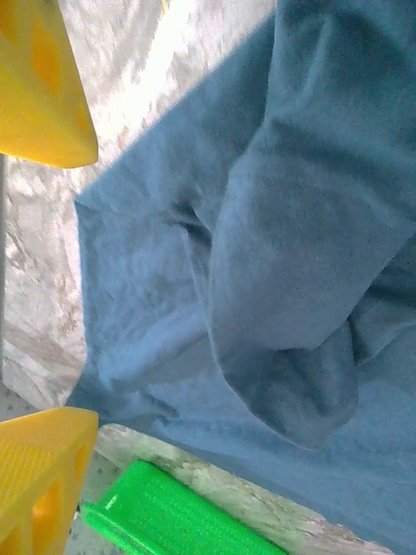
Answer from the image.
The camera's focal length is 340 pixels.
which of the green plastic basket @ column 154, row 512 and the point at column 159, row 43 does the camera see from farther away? The green plastic basket @ column 154, row 512 is farther.
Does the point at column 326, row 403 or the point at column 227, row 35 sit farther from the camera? The more distant is the point at column 326, row 403.
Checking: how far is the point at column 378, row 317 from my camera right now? 17.7 centimetres.
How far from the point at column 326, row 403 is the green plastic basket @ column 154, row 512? approx 46.9 centimetres
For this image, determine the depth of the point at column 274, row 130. It's roughly 10.8 centimetres from the lens.
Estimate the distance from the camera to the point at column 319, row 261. It's roughly 12.2 centimetres from the lens.
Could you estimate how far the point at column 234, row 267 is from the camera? 13.0 centimetres.
